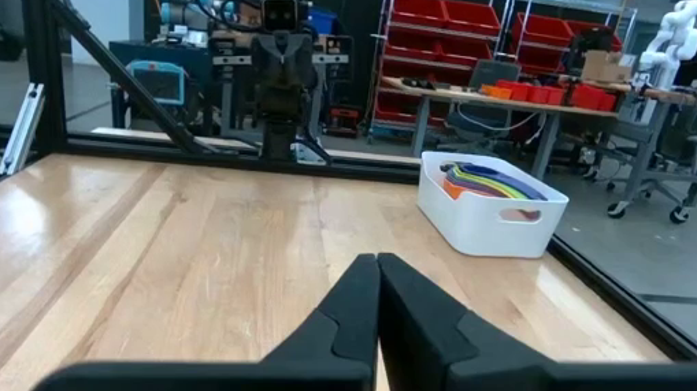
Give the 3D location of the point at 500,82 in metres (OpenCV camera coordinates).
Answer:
(1.153, -0.860, 3.423)

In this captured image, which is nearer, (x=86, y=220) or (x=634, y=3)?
(x=86, y=220)

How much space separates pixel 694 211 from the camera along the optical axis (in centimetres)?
373.0

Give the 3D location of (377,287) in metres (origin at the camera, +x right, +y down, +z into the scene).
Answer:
(0.005, 0.018, 0.085)

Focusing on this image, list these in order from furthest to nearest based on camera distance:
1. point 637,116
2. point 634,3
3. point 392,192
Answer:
point 634,3
point 637,116
point 392,192

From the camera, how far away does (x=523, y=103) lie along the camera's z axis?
10.667 feet

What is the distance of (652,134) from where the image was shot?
3.202 m

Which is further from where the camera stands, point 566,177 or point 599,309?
point 566,177

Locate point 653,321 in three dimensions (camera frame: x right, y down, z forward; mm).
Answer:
(290, 121, 431)

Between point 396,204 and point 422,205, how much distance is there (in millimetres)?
42

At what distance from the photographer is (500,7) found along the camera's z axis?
390.3 centimetres

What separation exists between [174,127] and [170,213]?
0.209 meters

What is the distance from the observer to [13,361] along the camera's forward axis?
28.4 cm

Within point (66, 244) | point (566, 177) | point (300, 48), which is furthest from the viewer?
point (566, 177)

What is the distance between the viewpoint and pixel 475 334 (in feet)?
0.218

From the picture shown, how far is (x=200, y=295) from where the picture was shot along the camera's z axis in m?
0.384

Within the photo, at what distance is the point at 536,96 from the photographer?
3.292 m

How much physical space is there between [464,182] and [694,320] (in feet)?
7.133

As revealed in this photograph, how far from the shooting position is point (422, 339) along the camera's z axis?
67mm

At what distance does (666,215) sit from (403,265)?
13.982 ft

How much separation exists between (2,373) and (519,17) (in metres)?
4.352

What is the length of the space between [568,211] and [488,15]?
1.744 meters

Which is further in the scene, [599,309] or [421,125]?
[421,125]
